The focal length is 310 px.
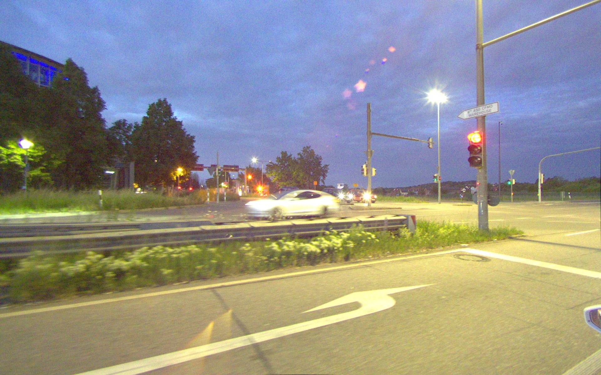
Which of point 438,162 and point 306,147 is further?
point 306,147

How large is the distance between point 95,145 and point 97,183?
12.5 feet

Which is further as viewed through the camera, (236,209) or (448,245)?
(236,209)

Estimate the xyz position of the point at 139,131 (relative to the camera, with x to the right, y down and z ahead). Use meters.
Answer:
(-21.43, -7.33, 40.34)

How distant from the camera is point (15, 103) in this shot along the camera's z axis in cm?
2111

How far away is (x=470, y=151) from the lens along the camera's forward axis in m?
10.4

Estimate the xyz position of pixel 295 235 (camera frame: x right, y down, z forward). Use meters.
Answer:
(-0.16, 0.97, 6.81)

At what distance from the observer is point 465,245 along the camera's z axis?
8.46 meters

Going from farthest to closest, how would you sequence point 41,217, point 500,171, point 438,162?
point 500,171 → point 438,162 → point 41,217

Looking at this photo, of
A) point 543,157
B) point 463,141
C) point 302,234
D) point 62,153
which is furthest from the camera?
point 543,157

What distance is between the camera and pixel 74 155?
2846 cm

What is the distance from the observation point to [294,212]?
1510cm

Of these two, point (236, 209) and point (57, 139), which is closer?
point (236, 209)

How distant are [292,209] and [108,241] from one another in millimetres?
10401

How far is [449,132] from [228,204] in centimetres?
1806

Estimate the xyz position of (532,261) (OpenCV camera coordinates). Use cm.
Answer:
(493, 149, 662)

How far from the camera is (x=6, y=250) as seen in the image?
4.34m

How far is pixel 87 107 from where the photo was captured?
86.6ft

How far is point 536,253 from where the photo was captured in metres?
7.54

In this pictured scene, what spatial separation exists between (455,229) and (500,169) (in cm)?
4957

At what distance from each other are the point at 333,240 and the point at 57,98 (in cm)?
3034

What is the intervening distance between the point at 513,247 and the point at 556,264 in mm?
1907

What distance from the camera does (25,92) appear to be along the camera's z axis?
22791mm
